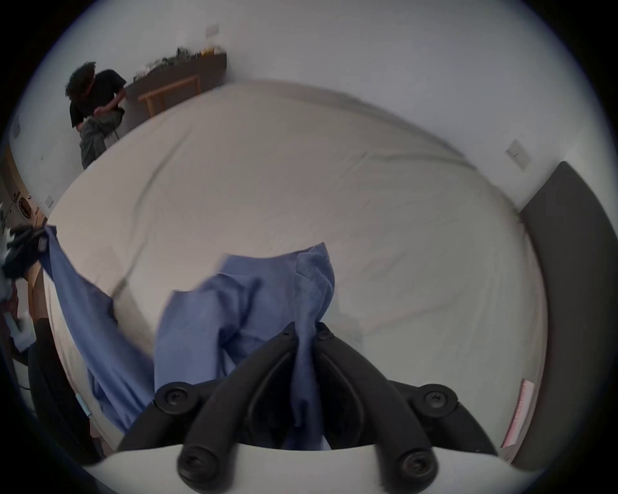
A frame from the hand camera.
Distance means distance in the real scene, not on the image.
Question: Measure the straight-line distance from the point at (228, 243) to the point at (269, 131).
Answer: 367 millimetres.

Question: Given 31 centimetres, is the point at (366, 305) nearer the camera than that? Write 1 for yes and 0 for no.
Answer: 1

